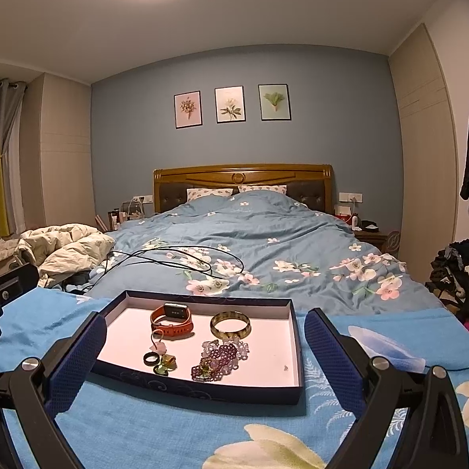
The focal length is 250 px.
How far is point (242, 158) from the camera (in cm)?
231.2
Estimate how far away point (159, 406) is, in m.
0.223
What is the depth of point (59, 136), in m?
2.207
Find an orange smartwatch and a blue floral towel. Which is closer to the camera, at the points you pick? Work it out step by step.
Orange smartwatch: pixel (177, 312), depth ≈ 39.2 cm
Blue floral towel: pixel (131, 436), depth ≈ 18.0 cm
Depths: 18.0 < 39.2
Closer: blue floral towel
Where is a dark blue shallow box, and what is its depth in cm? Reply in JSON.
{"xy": [270, 376], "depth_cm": 25.7}
